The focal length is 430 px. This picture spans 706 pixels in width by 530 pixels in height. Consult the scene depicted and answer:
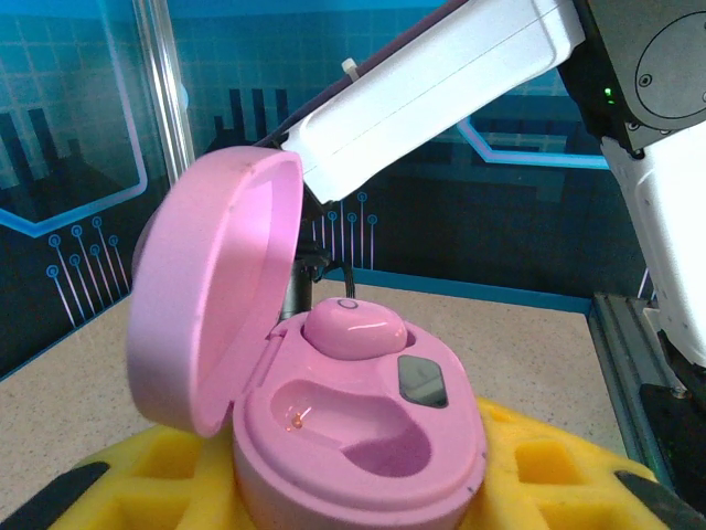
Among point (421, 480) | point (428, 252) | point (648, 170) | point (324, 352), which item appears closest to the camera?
point (421, 480)

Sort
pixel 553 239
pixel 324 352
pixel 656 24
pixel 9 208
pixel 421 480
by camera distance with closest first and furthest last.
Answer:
pixel 421 480 → pixel 324 352 → pixel 656 24 → pixel 9 208 → pixel 553 239

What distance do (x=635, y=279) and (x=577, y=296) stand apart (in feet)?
0.276

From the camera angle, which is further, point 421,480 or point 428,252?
point 428,252

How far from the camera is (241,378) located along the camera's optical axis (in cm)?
7.3

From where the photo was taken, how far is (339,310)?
83mm

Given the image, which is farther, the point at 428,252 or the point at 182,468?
the point at 428,252

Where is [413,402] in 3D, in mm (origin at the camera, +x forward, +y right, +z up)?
(68, 10, -22)

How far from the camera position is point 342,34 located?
62.3 cm

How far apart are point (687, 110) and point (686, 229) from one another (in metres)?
0.082

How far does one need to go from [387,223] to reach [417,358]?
658 millimetres

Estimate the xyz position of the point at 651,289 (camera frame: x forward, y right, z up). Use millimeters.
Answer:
(641, 451, -38)

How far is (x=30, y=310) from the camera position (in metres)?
0.575

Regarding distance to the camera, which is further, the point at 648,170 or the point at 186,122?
the point at 186,122

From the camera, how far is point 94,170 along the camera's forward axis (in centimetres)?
64.3

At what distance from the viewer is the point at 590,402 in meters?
0.470

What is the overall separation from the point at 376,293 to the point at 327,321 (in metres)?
0.614

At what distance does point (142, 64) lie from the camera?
0.699m

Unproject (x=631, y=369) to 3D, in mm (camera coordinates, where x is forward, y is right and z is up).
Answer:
(511, 335, -126)

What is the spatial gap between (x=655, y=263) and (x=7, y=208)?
69.2 centimetres

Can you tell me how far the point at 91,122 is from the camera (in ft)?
2.056

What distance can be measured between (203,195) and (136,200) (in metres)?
0.768

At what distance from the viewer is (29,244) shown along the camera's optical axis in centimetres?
56.3
